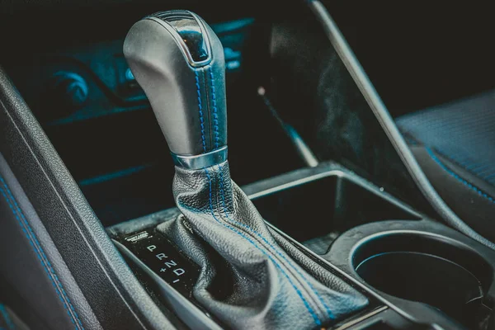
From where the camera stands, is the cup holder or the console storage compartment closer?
The cup holder.
